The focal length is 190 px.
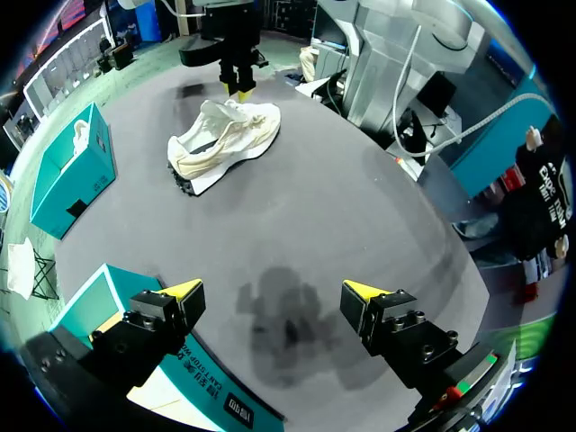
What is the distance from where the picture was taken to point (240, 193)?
36.9 cm

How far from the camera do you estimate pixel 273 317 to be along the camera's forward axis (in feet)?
0.928

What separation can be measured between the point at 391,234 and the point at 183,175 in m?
0.435

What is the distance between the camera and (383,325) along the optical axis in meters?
0.062

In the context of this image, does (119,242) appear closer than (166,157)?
Yes

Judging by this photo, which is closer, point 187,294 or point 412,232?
point 187,294

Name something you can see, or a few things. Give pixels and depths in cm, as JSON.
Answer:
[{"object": "sneaker", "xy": [226, 145], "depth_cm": 32.3}]

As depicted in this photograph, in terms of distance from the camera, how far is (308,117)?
19.01 inches

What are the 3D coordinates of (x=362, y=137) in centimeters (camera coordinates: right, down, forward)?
(22.7, -22.0, 47.1)

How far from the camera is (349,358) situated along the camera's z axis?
0.255 metres

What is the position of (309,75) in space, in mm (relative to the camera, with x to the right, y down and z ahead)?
(277, -1415, 1529)

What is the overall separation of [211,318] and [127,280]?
0.151 metres

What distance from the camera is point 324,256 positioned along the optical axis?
0.332m

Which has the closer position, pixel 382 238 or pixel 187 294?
pixel 187 294

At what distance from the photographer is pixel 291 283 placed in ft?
1.011

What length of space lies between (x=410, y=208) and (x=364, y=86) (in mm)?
557

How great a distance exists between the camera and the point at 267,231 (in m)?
0.342

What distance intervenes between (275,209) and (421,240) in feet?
1.142
